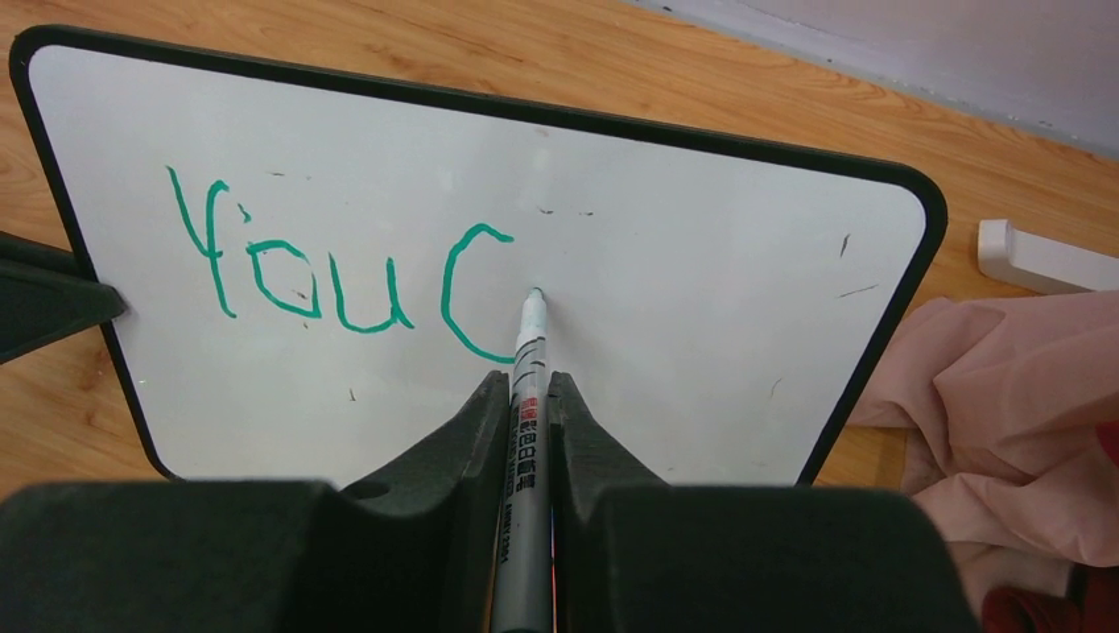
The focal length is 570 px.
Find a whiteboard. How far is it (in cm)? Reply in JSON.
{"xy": [323, 218], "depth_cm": 19.4}
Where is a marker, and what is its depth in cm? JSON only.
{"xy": [523, 592], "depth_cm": 8.0}
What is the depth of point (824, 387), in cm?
20.0
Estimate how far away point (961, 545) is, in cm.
29.2
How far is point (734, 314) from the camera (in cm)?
19.0
